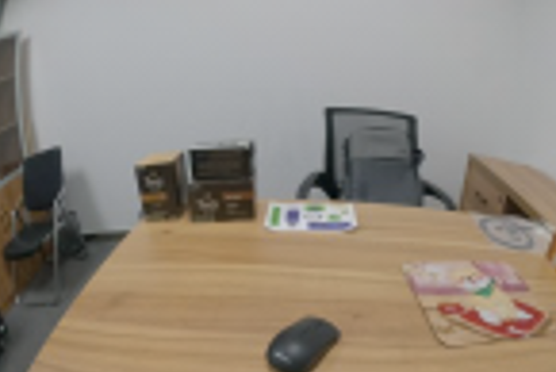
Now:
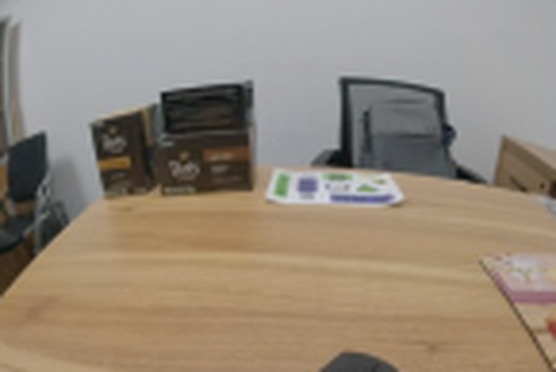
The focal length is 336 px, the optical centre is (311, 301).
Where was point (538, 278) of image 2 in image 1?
[444, 277]
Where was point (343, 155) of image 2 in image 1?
[327, 177]
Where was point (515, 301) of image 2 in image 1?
[419, 292]
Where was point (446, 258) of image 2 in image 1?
[378, 266]
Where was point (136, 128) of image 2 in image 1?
[171, 173]
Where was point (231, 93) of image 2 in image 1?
[240, 154]
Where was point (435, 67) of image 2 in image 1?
[412, 91]
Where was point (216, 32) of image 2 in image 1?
[217, 60]
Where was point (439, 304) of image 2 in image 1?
[365, 294]
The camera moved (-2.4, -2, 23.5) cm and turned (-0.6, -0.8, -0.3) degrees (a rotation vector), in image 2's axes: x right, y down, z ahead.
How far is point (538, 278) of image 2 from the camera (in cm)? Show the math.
In image 1: (444, 277)
Lens distortion: too large to triangulate
Depth by eye ≈ 33.1 cm
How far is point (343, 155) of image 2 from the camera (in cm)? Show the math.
In image 1: (327, 177)
Lens distortion: too large to triangulate
Depth by eye ≈ 116.5 cm
